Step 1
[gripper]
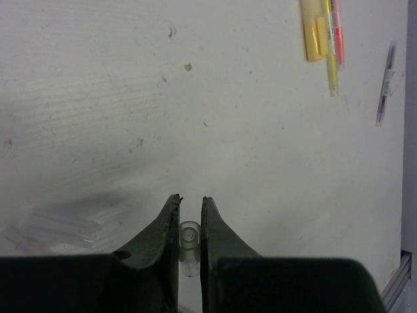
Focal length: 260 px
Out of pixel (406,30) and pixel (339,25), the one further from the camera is pixel (406,30).
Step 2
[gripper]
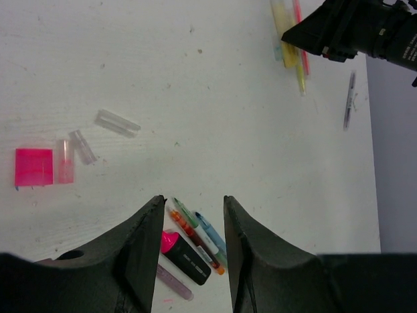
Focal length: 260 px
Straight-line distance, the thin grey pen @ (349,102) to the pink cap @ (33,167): 60 cm.
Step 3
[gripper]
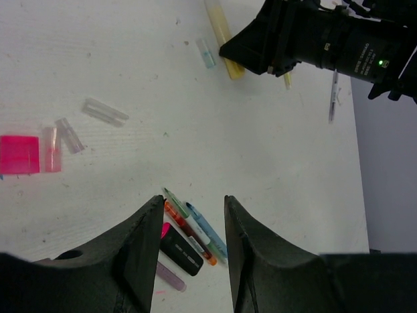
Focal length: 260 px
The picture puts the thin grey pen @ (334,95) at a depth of 61 cm.
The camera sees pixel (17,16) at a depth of 22 cm.
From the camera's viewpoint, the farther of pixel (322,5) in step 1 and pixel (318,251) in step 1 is pixel (318,251) in step 1.
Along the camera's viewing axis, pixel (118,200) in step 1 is 18 cm out.
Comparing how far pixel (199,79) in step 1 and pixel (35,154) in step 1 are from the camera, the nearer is pixel (35,154) in step 1.
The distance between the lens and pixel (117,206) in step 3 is 27 cm.
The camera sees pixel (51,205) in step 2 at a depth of 23 cm.
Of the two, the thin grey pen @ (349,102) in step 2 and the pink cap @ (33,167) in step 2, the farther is the thin grey pen.
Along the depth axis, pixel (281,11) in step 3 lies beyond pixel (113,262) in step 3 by 21 cm.
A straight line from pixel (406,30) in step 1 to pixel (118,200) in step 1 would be 61 cm long.
